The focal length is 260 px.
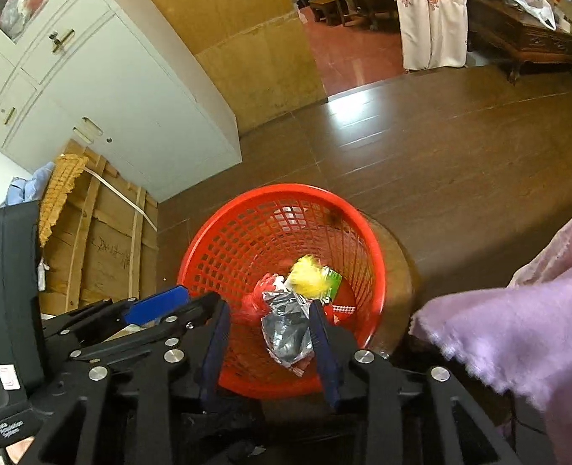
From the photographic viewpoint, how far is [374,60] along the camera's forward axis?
139.1 cm

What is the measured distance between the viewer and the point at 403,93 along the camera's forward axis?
43.57 inches

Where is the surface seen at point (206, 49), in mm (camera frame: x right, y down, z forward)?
(-350, -850, 937)

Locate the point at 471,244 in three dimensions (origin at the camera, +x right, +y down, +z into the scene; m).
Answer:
(0.602, 0.031, 0.685)

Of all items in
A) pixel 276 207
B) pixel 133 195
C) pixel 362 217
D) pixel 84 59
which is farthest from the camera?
pixel 133 195

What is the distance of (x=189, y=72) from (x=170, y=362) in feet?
3.499

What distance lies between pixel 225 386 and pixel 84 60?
37.05 inches

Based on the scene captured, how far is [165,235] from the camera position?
1.080 meters

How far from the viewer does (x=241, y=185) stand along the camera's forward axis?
3.570 feet

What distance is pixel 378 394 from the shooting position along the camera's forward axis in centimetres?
6.0

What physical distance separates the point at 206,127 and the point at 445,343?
1.025 meters

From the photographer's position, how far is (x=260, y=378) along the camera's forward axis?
8.74 inches

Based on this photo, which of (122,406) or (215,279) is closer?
(122,406)

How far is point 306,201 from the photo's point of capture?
0.271 metres

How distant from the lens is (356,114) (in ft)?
3.696

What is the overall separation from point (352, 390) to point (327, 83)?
1.671 m

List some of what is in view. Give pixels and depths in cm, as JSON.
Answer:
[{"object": "brown floor", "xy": [459, 158], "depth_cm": 83.0}]

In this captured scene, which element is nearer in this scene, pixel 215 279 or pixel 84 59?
pixel 215 279
